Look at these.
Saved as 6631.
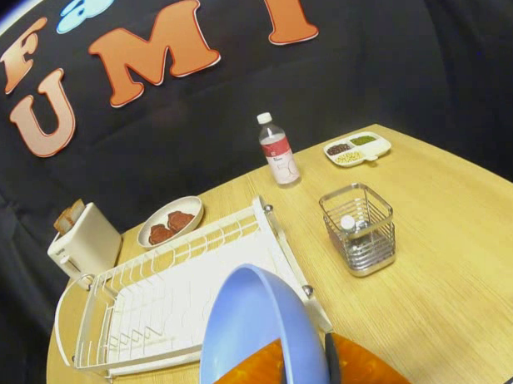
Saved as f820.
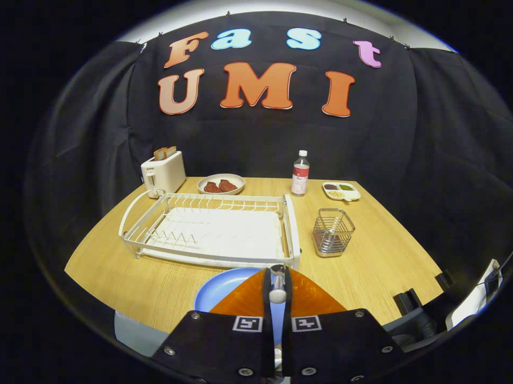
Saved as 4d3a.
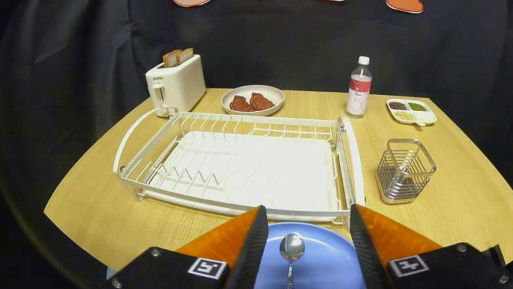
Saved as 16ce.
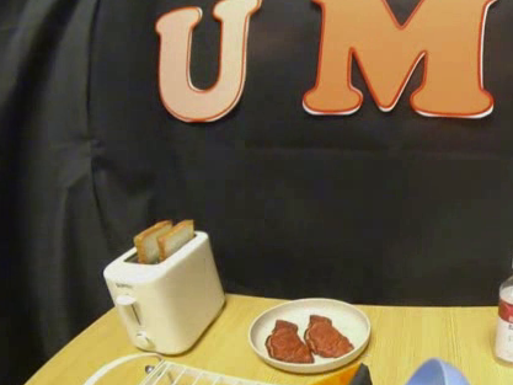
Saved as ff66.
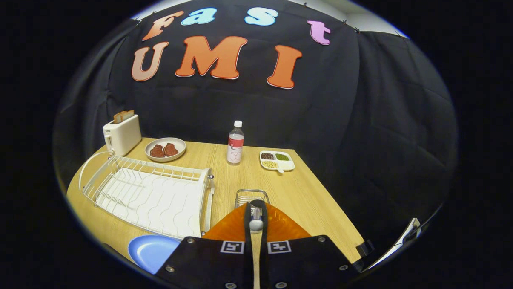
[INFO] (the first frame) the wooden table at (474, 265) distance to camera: 10 inches
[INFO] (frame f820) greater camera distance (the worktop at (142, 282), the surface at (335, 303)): The worktop at (142, 282)
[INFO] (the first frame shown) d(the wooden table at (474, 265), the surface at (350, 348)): 11 inches
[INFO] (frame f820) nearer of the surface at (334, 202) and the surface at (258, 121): The surface at (334, 202)
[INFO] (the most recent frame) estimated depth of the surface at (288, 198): 16 inches
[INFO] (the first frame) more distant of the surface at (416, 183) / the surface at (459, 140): The surface at (459, 140)
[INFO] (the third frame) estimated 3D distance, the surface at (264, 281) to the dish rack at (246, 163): 10 inches
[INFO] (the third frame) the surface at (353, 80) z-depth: 20 inches
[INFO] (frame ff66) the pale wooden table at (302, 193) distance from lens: 17 inches
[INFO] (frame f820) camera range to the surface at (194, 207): 22 inches
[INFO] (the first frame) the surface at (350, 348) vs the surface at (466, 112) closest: The surface at (350, 348)
